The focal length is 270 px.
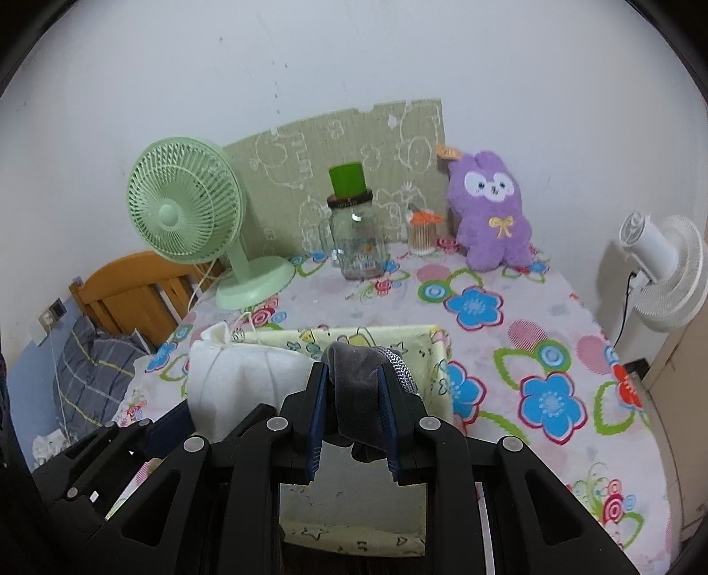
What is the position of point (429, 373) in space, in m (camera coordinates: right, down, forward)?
(0.057, 0.052, 0.192)

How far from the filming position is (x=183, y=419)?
12.1cm

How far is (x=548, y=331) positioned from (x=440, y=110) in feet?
1.357

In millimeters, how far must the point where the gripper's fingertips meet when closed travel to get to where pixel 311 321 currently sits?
273

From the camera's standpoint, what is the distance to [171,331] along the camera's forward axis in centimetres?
78.8

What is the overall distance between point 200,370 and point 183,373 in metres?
0.303

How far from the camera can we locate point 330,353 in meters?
0.118

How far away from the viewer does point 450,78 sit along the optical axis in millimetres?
344

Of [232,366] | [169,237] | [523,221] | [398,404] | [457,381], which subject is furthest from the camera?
[523,221]

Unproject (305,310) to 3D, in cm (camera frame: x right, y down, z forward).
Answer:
(-7.3, 1.2, 42.3)

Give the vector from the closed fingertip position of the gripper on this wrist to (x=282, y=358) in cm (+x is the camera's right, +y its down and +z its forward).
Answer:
(-3.7, -0.8, 0.7)

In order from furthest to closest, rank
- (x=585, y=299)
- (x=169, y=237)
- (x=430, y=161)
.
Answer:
(x=585, y=299)
(x=430, y=161)
(x=169, y=237)

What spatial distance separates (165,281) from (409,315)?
2.280 ft

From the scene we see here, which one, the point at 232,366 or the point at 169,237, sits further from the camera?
the point at 169,237

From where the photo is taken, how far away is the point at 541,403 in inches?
8.21

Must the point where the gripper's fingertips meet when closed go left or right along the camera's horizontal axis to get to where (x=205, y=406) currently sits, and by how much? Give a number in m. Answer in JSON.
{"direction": "left", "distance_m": 0.077}

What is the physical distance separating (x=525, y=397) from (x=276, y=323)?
0.352 m

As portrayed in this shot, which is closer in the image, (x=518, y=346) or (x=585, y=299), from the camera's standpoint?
(x=518, y=346)

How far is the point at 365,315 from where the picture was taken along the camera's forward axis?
38.3 centimetres

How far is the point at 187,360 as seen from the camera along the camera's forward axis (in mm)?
376

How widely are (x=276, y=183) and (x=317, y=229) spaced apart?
135mm

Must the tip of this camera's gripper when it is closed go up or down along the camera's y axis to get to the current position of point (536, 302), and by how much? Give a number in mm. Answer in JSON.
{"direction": "up", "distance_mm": 37}

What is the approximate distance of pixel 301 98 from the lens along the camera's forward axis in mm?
401

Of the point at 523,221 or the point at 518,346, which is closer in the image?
the point at 518,346

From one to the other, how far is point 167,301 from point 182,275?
167 millimetres

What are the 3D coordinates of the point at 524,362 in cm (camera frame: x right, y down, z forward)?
(19.1, 6.6, 25.4)

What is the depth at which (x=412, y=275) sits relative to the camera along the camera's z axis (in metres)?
0.439
